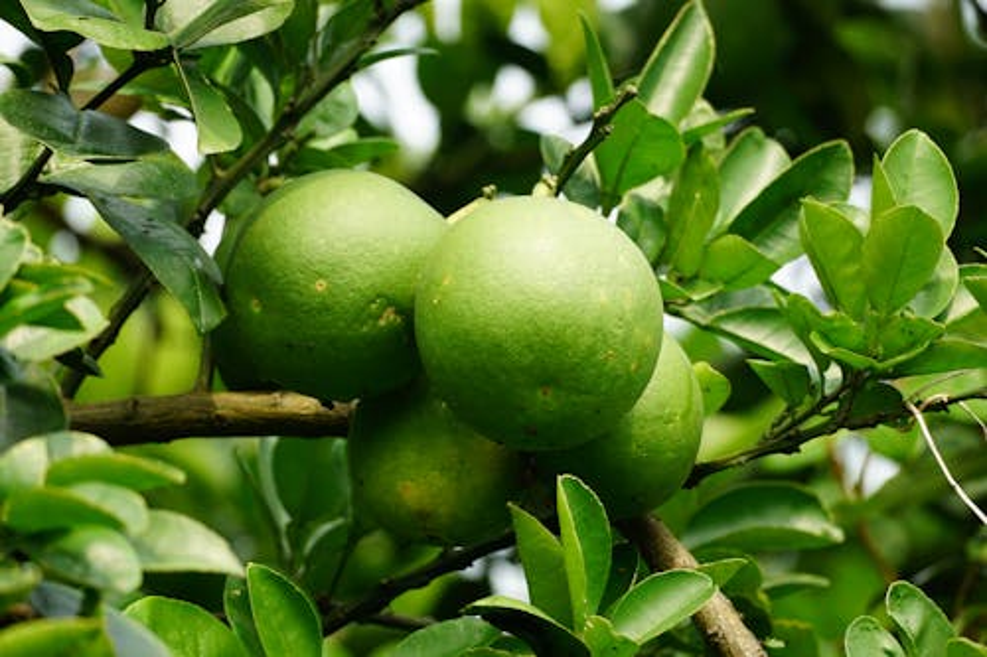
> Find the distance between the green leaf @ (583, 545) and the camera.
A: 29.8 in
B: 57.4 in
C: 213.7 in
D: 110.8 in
A
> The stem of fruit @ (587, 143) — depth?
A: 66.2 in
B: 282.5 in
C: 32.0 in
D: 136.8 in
C
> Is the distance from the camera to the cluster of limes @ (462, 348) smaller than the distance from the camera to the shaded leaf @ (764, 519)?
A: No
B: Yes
B
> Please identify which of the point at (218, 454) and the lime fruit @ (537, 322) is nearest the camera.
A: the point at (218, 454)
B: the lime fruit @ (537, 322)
B
